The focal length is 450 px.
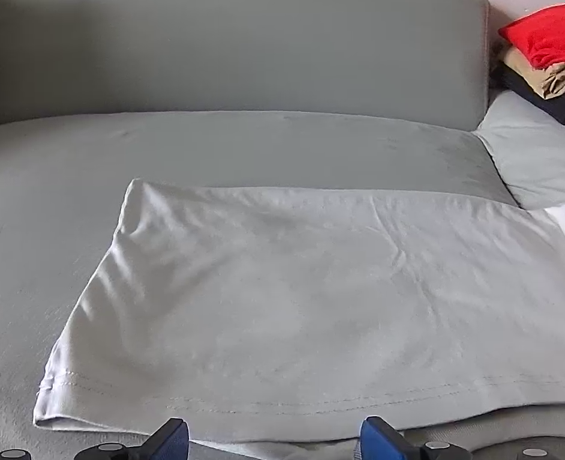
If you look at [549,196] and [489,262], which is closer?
[489,262]

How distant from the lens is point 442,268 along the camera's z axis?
0.31 m

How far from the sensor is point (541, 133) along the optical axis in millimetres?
537

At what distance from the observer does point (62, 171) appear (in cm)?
42.5

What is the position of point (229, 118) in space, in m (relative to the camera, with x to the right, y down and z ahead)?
(-0.067, -0.146, 0.559)

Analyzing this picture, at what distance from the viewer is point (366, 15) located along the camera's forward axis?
61.0 centimetres

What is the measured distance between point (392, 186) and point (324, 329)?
0.24 m

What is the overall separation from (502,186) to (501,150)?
0.362 ft

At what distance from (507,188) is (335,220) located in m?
0.30

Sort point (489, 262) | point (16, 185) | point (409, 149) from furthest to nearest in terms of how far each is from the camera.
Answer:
point (409, 149) → point (16, 185) → point (489, 262)

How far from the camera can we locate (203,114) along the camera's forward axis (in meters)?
0.57

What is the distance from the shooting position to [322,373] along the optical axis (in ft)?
0.70

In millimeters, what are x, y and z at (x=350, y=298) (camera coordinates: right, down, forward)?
(42, 42, 271)

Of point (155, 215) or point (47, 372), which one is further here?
point (155, 215)

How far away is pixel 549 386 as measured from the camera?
20.9 cm

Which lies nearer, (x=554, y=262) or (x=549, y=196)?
(x=554, y=262)

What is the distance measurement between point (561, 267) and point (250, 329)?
281 mm

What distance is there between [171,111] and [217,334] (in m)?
0.42

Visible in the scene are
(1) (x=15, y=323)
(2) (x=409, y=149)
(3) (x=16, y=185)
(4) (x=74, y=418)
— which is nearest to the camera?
(4) (x=74, y=418)

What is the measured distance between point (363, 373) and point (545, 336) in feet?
0.45

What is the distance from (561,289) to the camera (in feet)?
1.00

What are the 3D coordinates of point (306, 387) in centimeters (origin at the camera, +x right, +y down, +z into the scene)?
(1.2, 7.6, 20.6)

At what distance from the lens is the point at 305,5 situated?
605 millimetres
